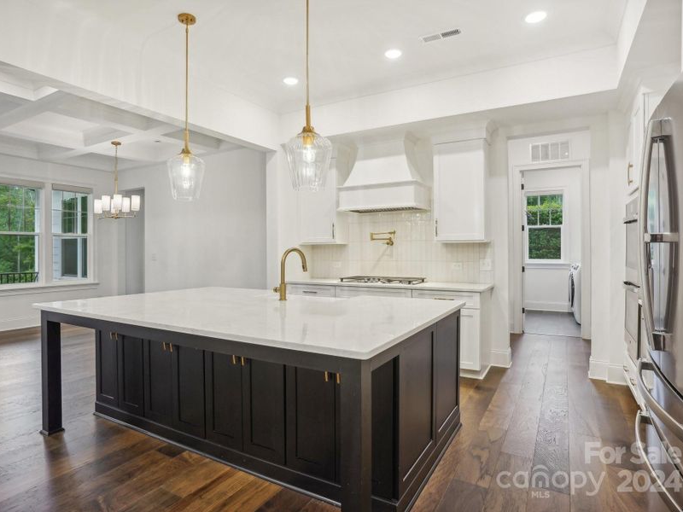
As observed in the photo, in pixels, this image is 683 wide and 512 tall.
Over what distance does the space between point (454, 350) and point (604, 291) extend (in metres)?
2.09

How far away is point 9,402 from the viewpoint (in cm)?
335

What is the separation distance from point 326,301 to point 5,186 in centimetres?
629

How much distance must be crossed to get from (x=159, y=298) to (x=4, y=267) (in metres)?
5.15

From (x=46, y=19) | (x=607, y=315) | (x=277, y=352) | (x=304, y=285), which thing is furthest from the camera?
(x=304, y=285)

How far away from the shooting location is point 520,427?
299 cm

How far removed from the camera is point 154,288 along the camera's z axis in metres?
7.37

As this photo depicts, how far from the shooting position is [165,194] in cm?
723

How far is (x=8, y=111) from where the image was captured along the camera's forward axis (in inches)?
170

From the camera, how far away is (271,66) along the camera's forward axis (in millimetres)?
3902

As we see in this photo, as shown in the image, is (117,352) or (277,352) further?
(117,352)

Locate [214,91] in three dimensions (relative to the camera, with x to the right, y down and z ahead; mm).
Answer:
(-1265, -1635, 4261)

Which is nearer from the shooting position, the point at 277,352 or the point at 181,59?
the point at 277,352

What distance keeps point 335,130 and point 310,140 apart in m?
2.39

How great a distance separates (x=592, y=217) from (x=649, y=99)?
1347mm

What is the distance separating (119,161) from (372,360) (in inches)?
292

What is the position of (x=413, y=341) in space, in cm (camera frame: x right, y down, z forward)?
(34, 41, 208)

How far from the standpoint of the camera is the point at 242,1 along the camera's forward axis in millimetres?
2872

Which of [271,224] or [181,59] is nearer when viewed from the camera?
[181,59]

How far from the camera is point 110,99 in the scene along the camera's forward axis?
3.27 meters

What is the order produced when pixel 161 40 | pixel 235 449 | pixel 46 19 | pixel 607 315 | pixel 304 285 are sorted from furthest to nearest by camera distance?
pixel 304 285 > pixel 607 315 > pixel 161 40 > pixel 46 19 > pixel 235 449

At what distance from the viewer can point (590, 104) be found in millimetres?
3842

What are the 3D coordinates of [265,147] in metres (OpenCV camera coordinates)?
(-0.88, -1.25, 4.96)
